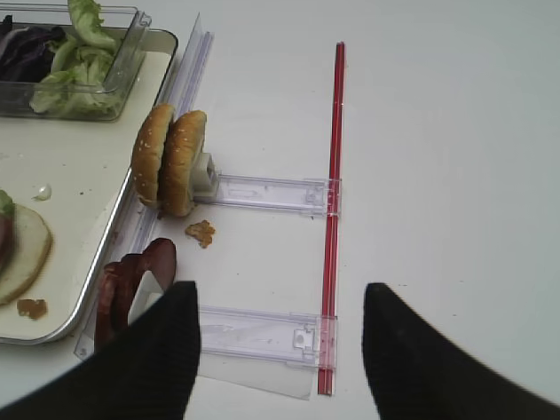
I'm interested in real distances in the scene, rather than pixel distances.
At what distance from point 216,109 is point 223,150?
0.058 m

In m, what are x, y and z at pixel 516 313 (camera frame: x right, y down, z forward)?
(0.182, 0.080, 0.338)

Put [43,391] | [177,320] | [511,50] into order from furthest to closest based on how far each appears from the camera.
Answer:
[511,50] → [177,320] → [43,391]

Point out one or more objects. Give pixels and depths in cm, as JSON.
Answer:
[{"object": "crumb", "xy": [201, 233], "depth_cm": 37.9}, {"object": "patties", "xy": [130, 281], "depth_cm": 29.7}]

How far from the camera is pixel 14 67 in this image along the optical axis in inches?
17.56

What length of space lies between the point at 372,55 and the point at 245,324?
0.347m

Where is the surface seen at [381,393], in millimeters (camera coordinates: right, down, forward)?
(24, 43, 103)

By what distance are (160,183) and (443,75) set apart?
340 millimetres

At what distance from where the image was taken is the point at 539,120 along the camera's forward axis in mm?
445

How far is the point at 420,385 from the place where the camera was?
0.077m

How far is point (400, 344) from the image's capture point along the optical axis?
8.8 cm

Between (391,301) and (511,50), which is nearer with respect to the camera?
(391,301)

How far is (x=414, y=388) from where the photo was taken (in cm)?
8.0

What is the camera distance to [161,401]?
0.298 feet

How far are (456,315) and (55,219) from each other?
0.345m

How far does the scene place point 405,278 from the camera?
0.356 m

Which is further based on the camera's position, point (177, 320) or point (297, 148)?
point (297, 148)

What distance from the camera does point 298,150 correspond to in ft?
1.410
